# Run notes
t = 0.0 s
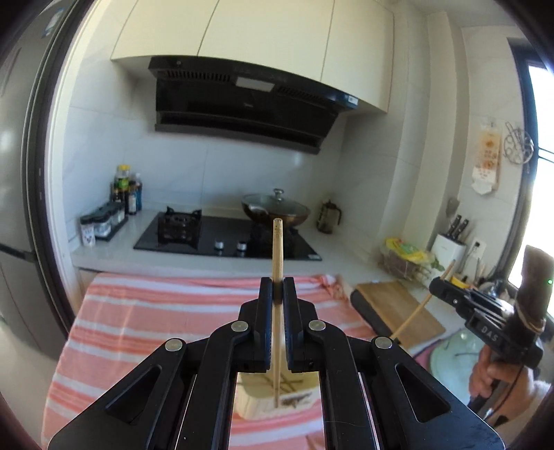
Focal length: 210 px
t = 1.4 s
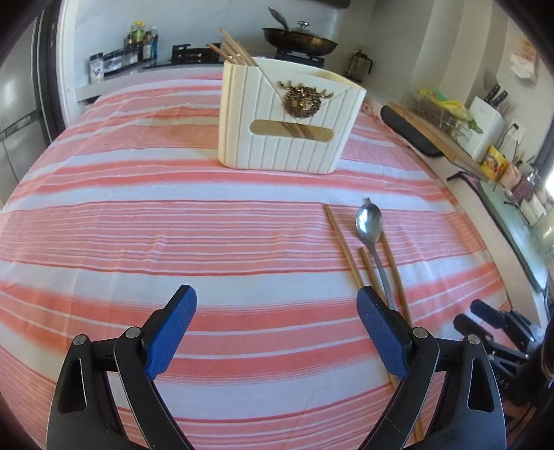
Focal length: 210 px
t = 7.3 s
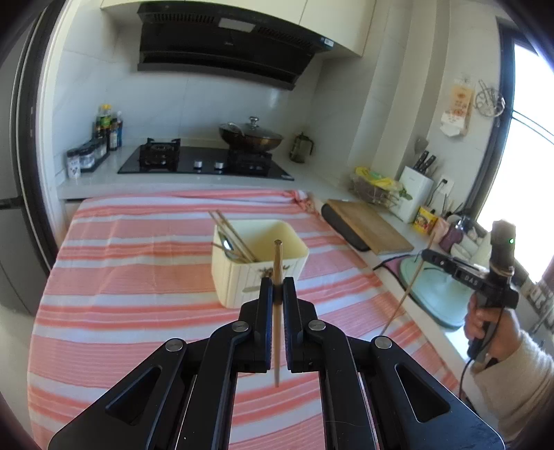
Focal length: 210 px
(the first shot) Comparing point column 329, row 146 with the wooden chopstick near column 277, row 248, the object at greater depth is point column 329, row 146.
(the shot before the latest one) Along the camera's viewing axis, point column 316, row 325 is 14.4 centimeters out.
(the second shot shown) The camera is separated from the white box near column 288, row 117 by 20.1 centimeters.
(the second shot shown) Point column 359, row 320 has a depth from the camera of 15.1 centimeters.
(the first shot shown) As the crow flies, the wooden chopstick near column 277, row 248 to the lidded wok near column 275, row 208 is 73.5 centimeters.
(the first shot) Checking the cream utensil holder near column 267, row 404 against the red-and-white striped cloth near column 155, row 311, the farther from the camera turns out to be the red-and-white striped cloth.
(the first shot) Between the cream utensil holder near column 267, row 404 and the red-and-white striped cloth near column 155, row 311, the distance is 39.4 centimeters.
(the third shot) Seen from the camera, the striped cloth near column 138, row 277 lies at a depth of 37.4 centimeters.
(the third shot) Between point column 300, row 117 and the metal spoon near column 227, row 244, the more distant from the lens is point column 300, row 117.
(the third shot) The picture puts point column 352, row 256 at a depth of 62.5 centimeters.
